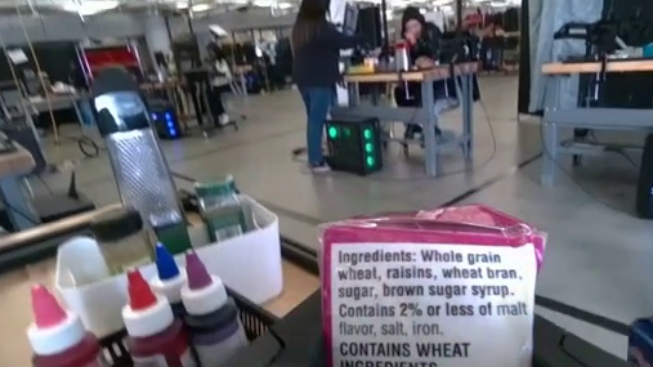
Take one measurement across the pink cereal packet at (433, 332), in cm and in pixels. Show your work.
Physical size ≈ 3.7 cm
Endpoints: (321, 332), (532, 332)
Apparent size = 532 - 321 = 211 px
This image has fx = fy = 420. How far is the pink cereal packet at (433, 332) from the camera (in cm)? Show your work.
Distance = focal length · physical size / apparent size = 420 · 3.7 / 211 = 7.4 cm
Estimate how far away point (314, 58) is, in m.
3.522
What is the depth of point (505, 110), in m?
5.253
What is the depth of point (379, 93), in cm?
368.8
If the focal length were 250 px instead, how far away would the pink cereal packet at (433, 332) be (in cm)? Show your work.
Distance = focal length · physical size / apparent size = 250 · 3.7 / 211 = 4.4 cm
